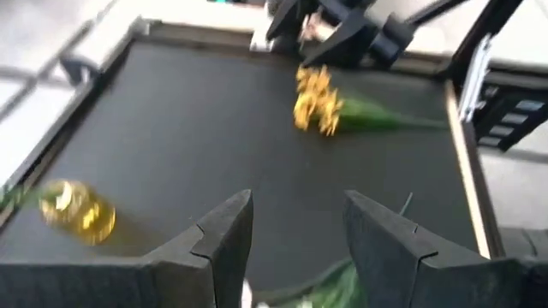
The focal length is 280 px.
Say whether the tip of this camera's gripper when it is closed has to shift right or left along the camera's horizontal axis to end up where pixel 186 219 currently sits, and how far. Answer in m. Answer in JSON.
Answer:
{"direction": "left", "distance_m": 0.145}

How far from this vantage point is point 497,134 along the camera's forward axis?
67.8cm

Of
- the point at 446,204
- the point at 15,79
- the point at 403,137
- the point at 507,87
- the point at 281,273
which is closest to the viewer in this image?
the point at 281,273

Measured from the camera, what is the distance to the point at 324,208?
431mm

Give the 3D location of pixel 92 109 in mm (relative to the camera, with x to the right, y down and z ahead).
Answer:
(-359, -93, 538)

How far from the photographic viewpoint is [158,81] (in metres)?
0.58

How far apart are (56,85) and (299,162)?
81.07 inches

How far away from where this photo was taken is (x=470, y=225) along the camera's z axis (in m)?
0.42

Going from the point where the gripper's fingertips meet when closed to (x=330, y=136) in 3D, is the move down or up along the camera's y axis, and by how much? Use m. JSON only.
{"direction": "up", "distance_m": 0.056}

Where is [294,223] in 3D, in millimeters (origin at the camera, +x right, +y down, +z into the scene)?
(27, 101, 416)

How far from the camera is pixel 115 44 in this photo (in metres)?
0.63

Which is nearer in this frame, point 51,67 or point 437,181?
point 437,181

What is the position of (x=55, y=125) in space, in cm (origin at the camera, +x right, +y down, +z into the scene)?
(-39.8, -5.6, 49.5)

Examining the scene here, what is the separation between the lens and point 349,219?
0.10 m

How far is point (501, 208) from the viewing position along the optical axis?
1328 millimetres

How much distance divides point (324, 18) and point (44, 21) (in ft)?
9.38

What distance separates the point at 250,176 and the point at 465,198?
1.146ft

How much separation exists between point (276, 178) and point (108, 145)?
304 mm

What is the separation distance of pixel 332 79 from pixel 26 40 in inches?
102.07

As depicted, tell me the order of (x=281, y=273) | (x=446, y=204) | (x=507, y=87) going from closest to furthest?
(x=281, y=273), (x=446, y=204), (x=507, y=87)

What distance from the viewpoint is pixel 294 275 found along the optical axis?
1.232 ft

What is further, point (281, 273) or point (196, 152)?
point (196, 152)

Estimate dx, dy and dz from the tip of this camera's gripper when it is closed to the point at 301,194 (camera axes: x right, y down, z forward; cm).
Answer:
(3.1, 4.2, 33.3)

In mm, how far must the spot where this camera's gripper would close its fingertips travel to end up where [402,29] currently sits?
254

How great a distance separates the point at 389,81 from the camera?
591 millimetres

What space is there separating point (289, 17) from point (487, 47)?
1.425 feet
